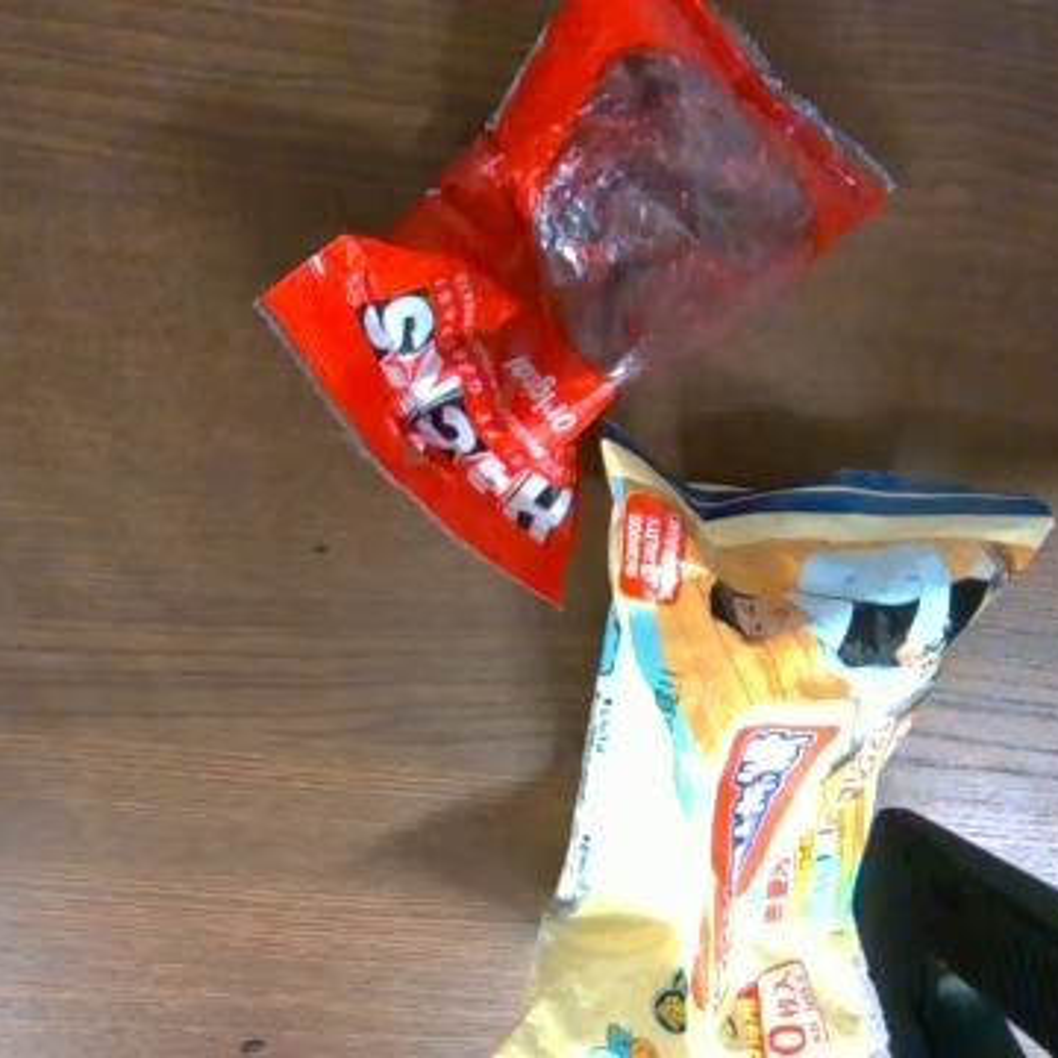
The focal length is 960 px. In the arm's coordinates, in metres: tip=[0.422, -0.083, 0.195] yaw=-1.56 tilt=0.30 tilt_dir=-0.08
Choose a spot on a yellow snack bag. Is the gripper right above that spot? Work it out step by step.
Yellow snack bag: pixel (800, 592)
Spot straight below the gripper: (376, 537)
Offset right in the image ≈ 0.109 m
Offset up in the image ≈ -0.004 m
Image right, in the arm's axes = (cos(yaw), sin(yaw)) = (cos(-1.56), sin(-1.56)) = (0.011, -1.000)
Image up, in the arm's axes = (-sin(yaw), cos(yaw)) = (1.000, 0.011)
Move = offset right × image right + offset up × image up = 0.109 × (0.011, -1.000) + (-0.004) × (1.000, 0.011) = (-0.003, -0.109) m
Target = tip + move = (0.422, -0.083) + (-0.003, -0.109) = (0.419, -0.192) m
Length of the move = √((-0.003)² + (-0.109)²) = 0.109 m
Lined up (within 0.02 m)? 0.109 ≥ 0.02, so no
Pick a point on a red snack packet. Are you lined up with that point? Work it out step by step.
Red snack packet: pixel (650, 189)
Spot straight below the gripper: (376, 537)
Offset right in the image ≈ 0.069 m
Offset up in the image ≈ 0.097 m
Image right, in the arm's axes = (cos(yaw), sin(yaw)) = (cos(-1.56), sin(-1.56)) = (0.011, -1.000)
Image up, in the arm's axes = (-sin(yaw), cos(yaw)) = (1.000, 0.011)
Move = offset right × image right + offset up × image up = 0.069 × (0.011, -1.000) + 0.097 × (1.000, 0.011) = (0.098, -0.068) m
Target = tip + move = (0.422, -0.083) + (0.098, -0.068) = (0.520, -0.151) m
Length of the move = √(0.098² + (-0.068)²) = 0.119 m
Lined up (within 0.02 m)? 0.119 ≥ 0.02, so no
